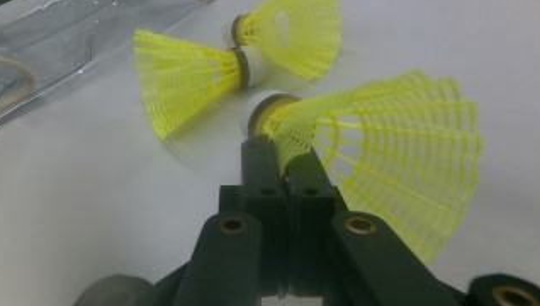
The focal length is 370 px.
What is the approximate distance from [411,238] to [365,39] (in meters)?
0.158

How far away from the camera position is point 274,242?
0.083 metres

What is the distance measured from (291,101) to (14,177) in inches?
7.21

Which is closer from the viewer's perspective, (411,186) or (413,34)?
(411,186)

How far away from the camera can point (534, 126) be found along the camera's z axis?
18.8 cm

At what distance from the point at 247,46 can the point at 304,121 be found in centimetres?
11.8

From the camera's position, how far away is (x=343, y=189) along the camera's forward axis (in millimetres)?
169

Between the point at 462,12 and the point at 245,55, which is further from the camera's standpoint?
the point at 462,12

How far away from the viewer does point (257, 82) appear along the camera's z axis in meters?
0.238

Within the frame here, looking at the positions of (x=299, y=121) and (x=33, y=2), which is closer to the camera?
(x=299, y=121)

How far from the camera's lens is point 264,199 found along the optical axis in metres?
0.081

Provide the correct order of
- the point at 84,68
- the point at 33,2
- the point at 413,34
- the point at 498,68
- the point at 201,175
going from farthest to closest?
the point at 33,2
the point at 84,68
the point at 413,34
the point at 498,68
the point at 201,175

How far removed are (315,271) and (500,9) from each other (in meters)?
0.260

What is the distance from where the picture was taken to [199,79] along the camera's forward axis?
208 mm

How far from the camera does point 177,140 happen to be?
8.69 inches

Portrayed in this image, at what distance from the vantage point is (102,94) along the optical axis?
26.8 cm

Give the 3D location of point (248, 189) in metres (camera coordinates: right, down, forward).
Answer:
(-0.005, 0.008, 0.084)

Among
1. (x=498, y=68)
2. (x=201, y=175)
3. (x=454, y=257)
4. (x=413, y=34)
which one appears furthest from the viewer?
(x=413, y=34)

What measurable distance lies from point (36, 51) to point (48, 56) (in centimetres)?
2.4

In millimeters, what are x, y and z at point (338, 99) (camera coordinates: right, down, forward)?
(27, -21, 146)

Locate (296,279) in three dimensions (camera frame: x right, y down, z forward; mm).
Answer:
(6, 28, 83)

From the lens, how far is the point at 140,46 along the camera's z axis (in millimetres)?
216

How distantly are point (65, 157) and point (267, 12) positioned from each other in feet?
0.525
